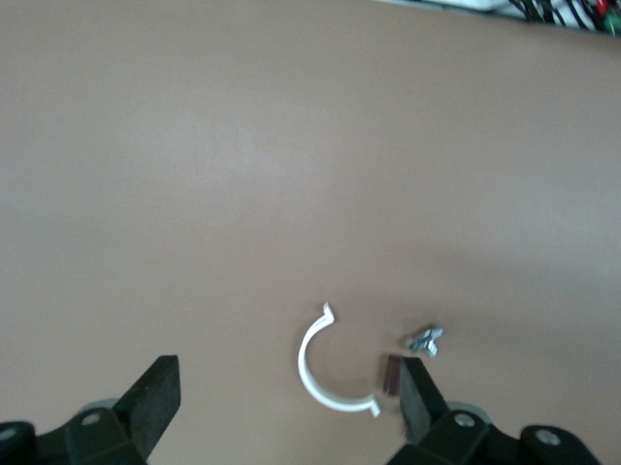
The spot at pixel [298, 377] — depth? The camera is separated from the spot at pixel [298, 377] by 644 mm.
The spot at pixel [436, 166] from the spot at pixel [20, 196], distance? In the real scene, the spot at pixel [436, 166] and the spot at pixel [20, 196] are separated by 720 mm, point to point.
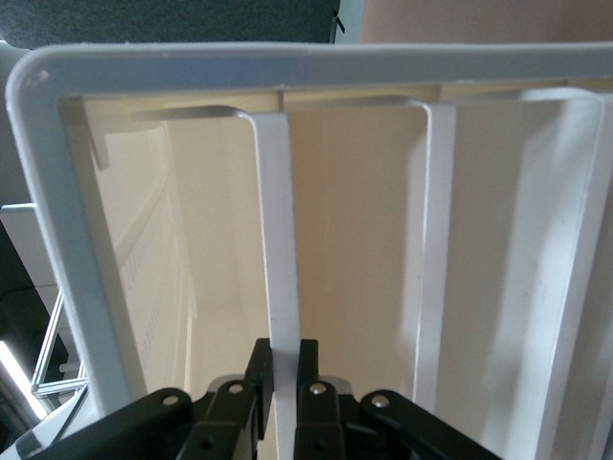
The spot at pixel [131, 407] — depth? The camera is separated from the spot at pixel [131, 407] by 107 mm.
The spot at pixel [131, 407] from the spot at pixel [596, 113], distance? In the real scene, the spot at pixel [131, 407] and the spot at pixel [596, 113] are separated by 200 mm, point to point.
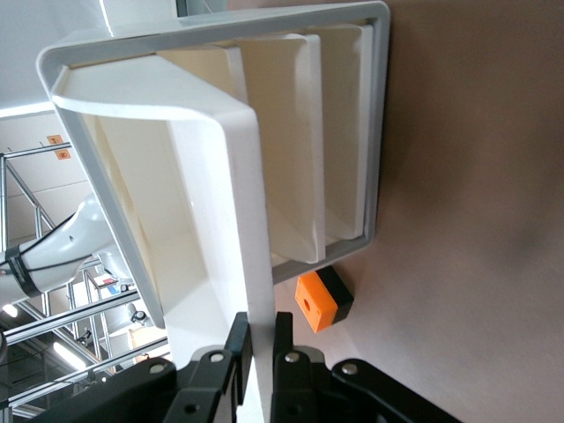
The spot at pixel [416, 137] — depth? The camera is separated from the spot at pixel [416, 137] by 339 mm.
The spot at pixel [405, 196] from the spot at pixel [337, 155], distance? In the real scene, the spot at pixel [405, 196] and the spot at pixel [337, 155] are separated by 90 mm, point to point.
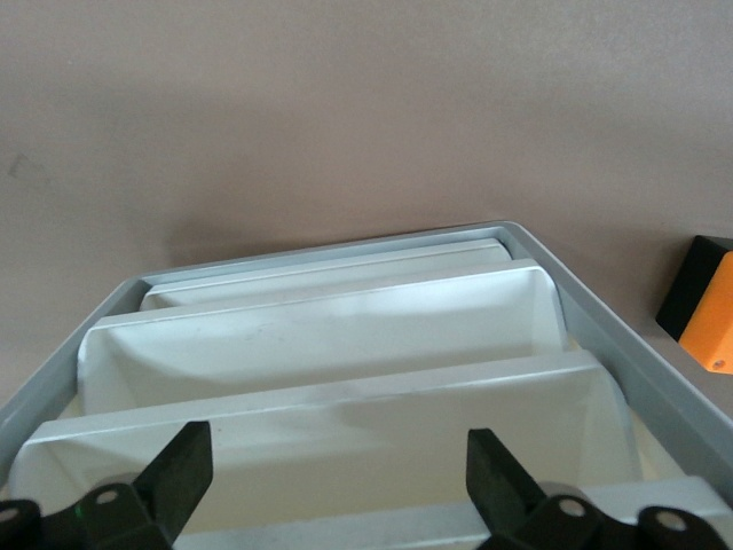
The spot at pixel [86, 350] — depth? The camera is separated from the spot at pixel [86, 350] by 238 mm.
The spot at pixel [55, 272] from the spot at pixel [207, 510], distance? In the real scene, the spot at pixel [55, 272] and the spot at pixel [207, 510] are separated by 240 mm, point to point.
